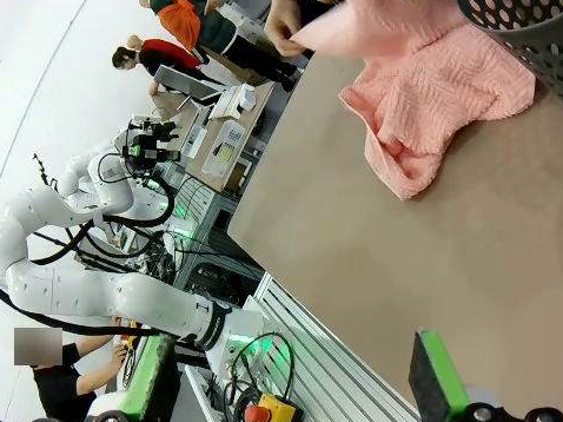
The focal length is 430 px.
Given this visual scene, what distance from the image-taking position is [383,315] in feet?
1.789

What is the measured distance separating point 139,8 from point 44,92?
1.237 m

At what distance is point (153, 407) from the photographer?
0.349ft

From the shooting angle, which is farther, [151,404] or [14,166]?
[14,166]

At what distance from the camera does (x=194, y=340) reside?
101.0 centimetres

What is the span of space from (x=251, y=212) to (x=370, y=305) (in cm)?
57.9

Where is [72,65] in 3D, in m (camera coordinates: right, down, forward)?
(-2.017, -1.426, 3.645)

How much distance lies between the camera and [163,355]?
0.409 feet

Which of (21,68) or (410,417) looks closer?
(410,417)

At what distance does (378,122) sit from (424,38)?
0.151 m

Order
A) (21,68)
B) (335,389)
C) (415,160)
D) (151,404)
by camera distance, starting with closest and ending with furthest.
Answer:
(151,404), (415,160), (335,389), (21,68)

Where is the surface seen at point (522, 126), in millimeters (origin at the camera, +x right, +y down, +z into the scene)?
(296, -106, 462)

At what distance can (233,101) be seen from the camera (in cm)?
234.2

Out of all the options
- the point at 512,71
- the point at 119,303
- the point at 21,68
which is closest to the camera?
the point at 512,71

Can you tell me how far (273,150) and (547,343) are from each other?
0.919 m

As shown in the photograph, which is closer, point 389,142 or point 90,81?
point 389,142

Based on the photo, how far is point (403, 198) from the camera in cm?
56.9

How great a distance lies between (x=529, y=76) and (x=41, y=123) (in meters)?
4.230

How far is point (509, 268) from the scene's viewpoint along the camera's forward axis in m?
0.409

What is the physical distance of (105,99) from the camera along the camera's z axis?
3855mm

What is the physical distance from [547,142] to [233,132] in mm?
1670

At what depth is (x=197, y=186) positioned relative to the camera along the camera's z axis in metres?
2.119

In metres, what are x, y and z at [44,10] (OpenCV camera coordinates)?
(-2.290, -1.973, 3.385)
